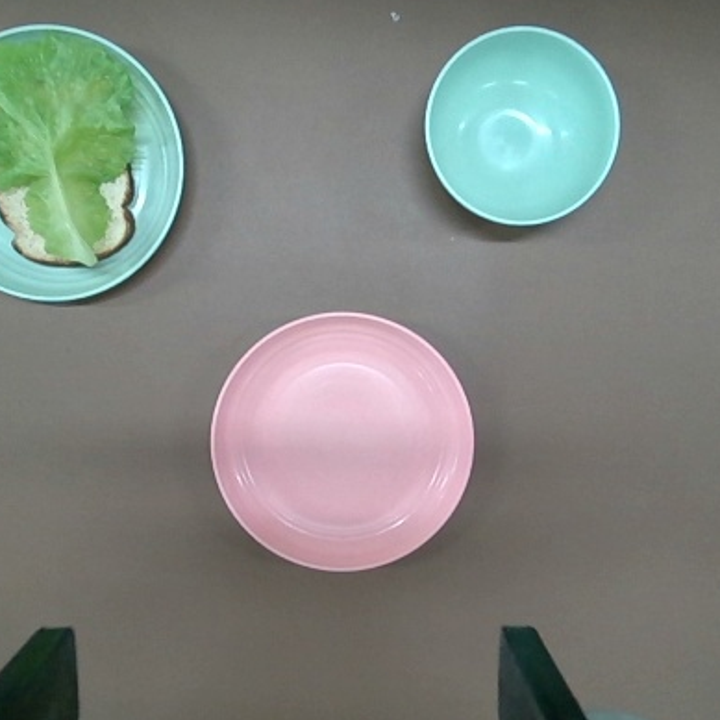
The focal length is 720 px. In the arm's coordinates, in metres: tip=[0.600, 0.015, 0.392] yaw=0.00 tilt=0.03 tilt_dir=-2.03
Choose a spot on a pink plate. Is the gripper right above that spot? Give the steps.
Pink plate: at (343, 424)
Going straight down, the gripper lands at: (329, 393)
Offset right in the picture ≈ 0.011 m
Offset up in the picture ≈ -0.025 m
Picture right, in the arm's axes = (cos(yaw), sin(yaw)) = (cos(0.00), sin(0.00)) = (1.000, 0.000)
Picture up, in the arm's axes = (-sin(yaw), cos(yaw)) = (0.000, 1.000)
Move = offset right × picture right + offset up × picture up = 0.011 × (1.000, 0.000) + (-0.025) × (0.000, 1.000) = (0.011, -0.025) m
Target = tip + move = (0.600, 0.015) + (0.011, -0.025) = (0.611, -0.010) m
Distance to move = √(0.011² + (-0.025)²) = 0.027 m
Lined up (within 0.02 m)? 0.027 ≥ 0.02, so no
